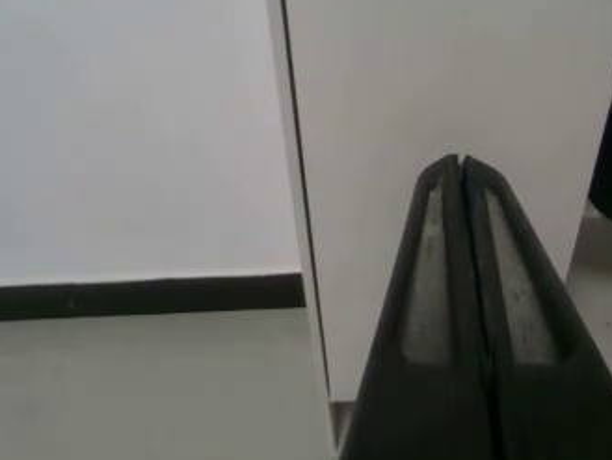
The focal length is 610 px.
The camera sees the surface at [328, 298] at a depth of 592 millimeters.
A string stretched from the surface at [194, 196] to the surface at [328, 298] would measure 380 millimeters.
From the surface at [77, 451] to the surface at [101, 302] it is 232 millimeters.
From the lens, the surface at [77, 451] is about 903 millimeters away.
